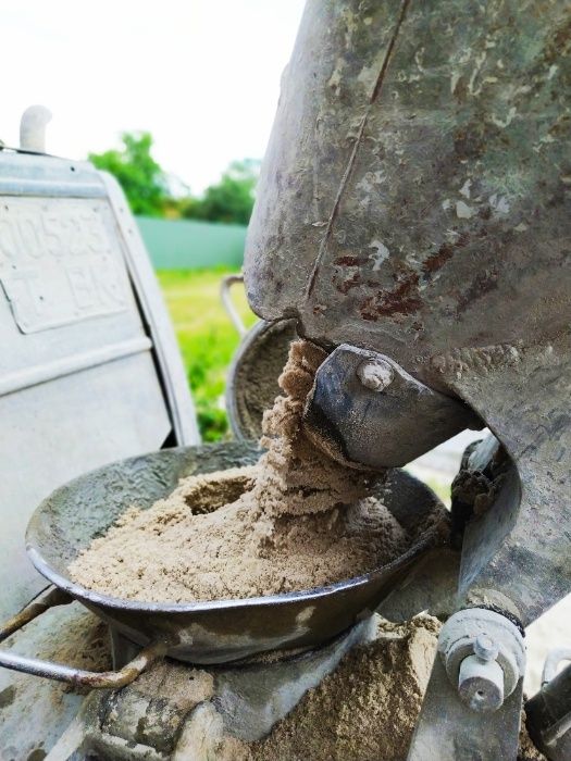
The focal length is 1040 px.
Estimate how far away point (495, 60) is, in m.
0.81
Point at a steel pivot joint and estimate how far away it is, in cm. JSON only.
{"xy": [482, 657], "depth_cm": 87.0}
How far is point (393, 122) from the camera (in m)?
0.84
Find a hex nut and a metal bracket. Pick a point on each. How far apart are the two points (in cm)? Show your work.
Hex nut: at (481, 684), depth: about 86.6 cm
Metal bracket: at (379, 411), depth: about 92.7 cm
Gap in the image plane: about 23.9 cm
Depth gap = 92.7 - 86.6 = 6.1 cm
Total distance = sqrt(gap in the image plane^2 + depth gap^2) = sqrt(23.9^2 + 6.1^2) = 24.7 cm
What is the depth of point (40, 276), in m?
1.35
